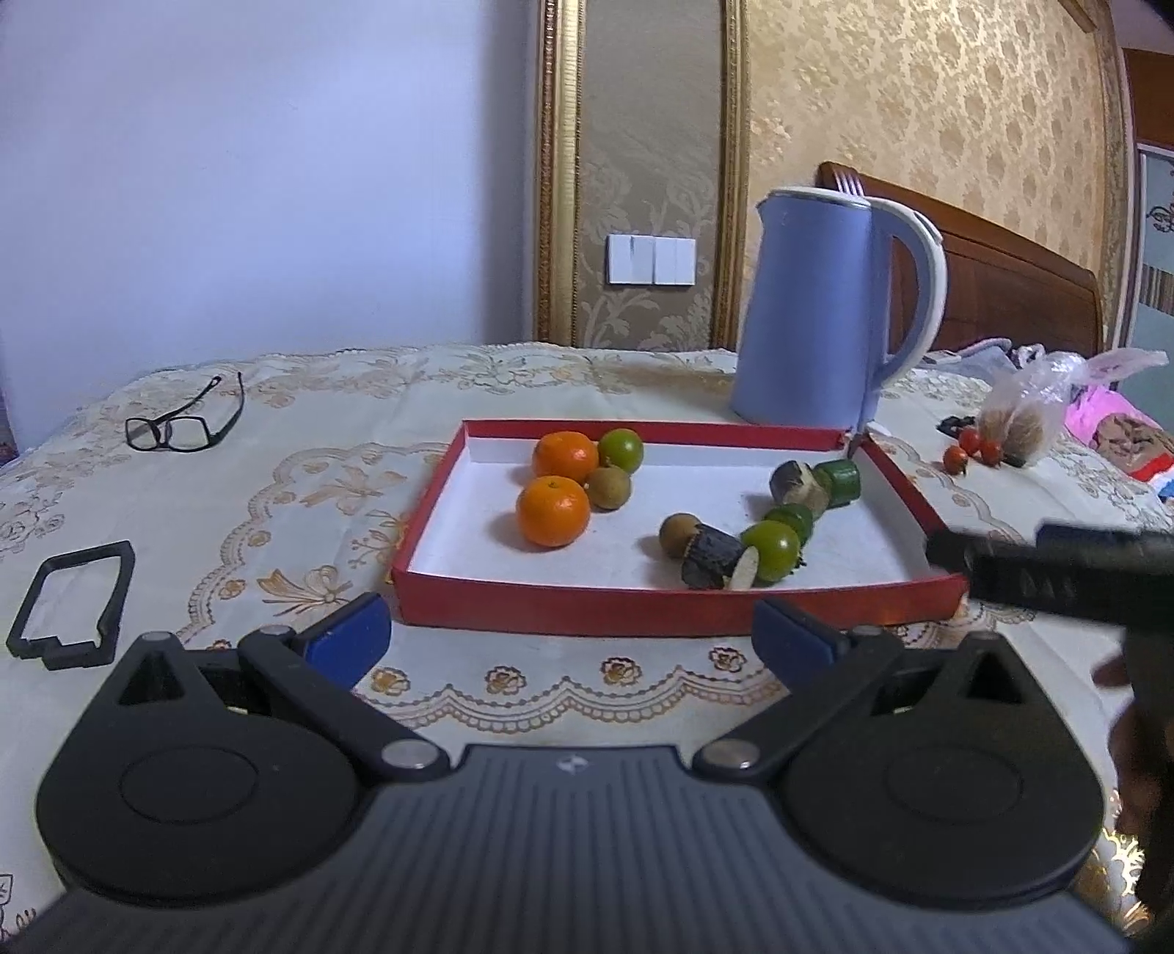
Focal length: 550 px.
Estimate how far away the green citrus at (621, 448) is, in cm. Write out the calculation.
Real size: about 3.4 cm
Endpoints: (598, 442), (644, 455)
Size in pixels = sqrt((644 - 598)^2 + (455 - 442)^2) = 48 px
Distance from the camera = focal length * real size / size in pixels = 550 * 3.4 / 48 = 39.0 cm
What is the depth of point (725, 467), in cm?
41.3
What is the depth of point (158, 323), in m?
0.815
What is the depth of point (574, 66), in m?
0.739
